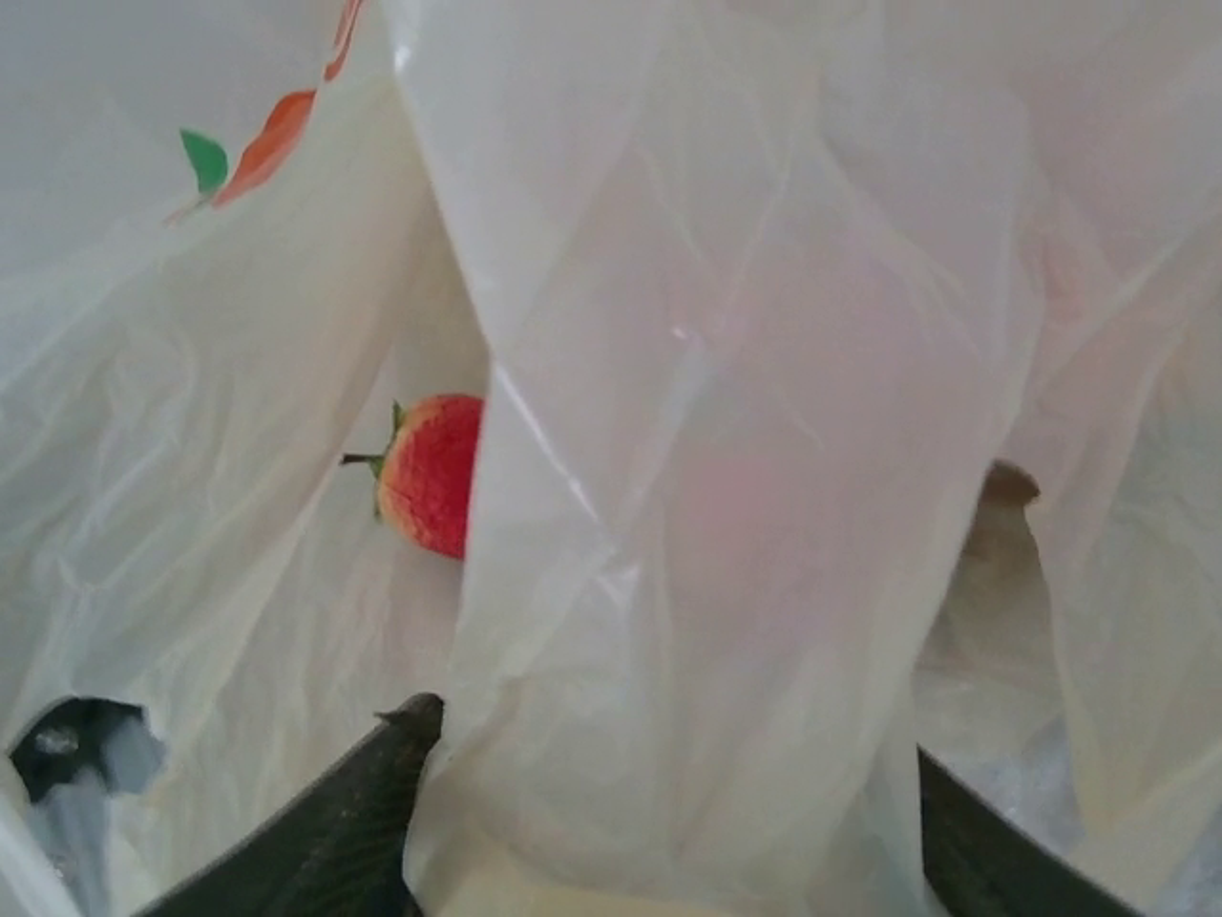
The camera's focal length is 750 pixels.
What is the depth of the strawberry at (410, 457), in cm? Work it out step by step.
True size ~ 4.4 cm
Opposite edges: (401, 534), (417, 403)
Apparent size = sqrt((417 - 401)**2 + (534 - 403)**2) = 132 px
Depth = focal length * true size / apparent size = 750 * 4.4 / 132 = 25.0 cm
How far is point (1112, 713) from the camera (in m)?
0.183
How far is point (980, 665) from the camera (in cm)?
19.7
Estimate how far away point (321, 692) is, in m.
0.279
